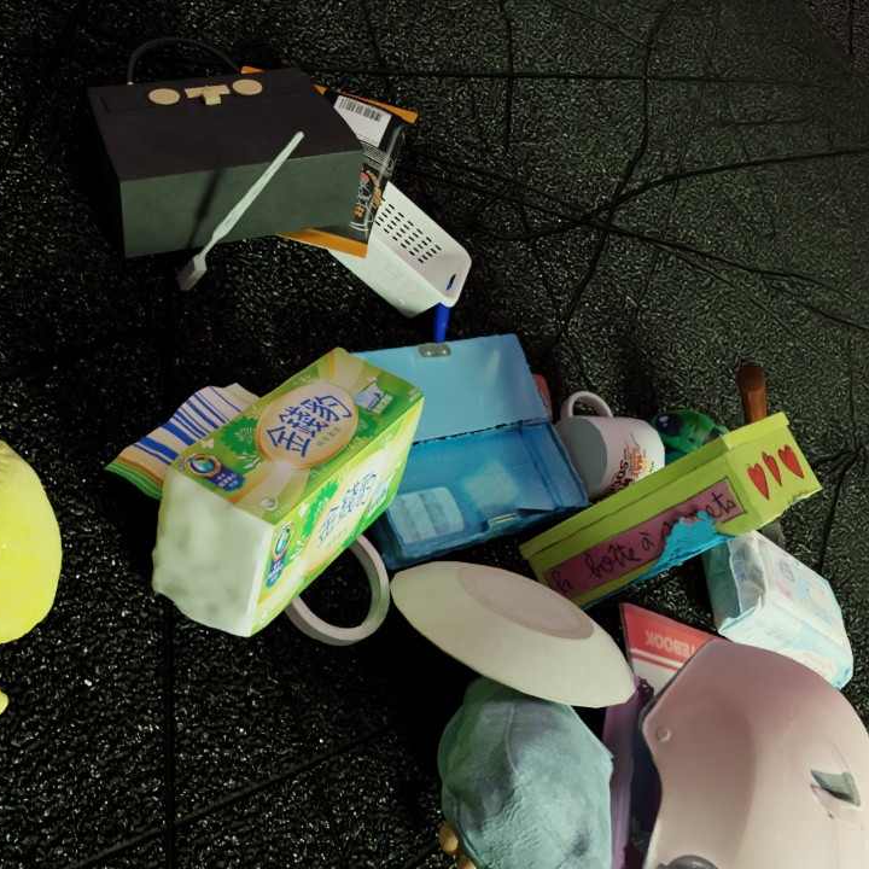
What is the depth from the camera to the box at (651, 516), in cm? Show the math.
Opposite edges: (540, 581), (802, 451)
Physical size across the view ~ 24.0 cm
Size in pixels = sqrt((802 - 540)**2 + (581 - 451)**2) = 292 px
Focal length ~ 1110 px
Distance = focal length * physical size / size in pixels = 1110 * 24.0 / 292 = 91.2 cm
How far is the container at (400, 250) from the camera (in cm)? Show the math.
Opposite edges: (371, 228), (456, 301)
Physical size across the view ~ 9.8 cm
Size in pixels = sqrt((456 - 371)**2 + (301 - 228)**2) = 112 px
Distance = focal length * physical size / size in pixels = 1110 * 9.8 / 112 = 97.1 cm
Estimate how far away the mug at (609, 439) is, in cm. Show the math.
Opposite edges: (581, 390), (627, 486)
Physical size across the view ~ 9.8 cm
Size in pixels = sqrt((627 - 581)**2 + (486 - 390)**2) = 106 px
Distance = focal length * physical size / size in pixels = 1110 * 9.8 / 106 = 102.6 cm
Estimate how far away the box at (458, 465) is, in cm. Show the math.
Opposite edges: (424, 343), (484, 542)
Physical size across the view ~ 17.2 cm
Size in pixels = sqrt((484 - 424)**2 + (542 - 343)**2) = 208 px
Distance = focal length * physical size / size in pixels = 1110 * 17.2 / 208 = 91.8 cm
